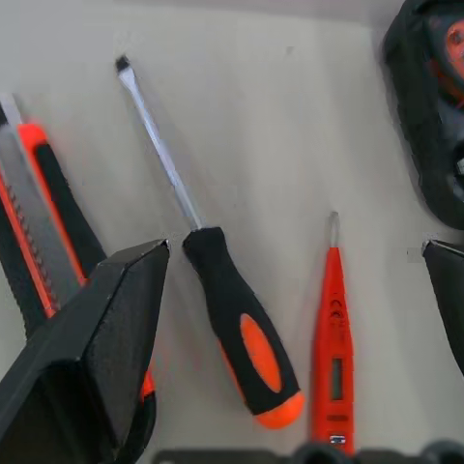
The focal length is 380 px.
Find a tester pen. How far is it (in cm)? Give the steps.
Pixel: (331, 339)
Edges: (313, 333), (351, 333)
Size in pixels = 351 − 313 = 38 px
Physical size ≈ 1.7 cm
Distance = focal length × physical size / size in pixels = 380 × 1.7 / 38 = 17.0 cm
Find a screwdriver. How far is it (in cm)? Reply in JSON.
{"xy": [215, 272], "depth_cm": 16.6}
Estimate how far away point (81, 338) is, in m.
0.06
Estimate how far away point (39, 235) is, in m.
0.15
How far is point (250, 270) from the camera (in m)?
0.18
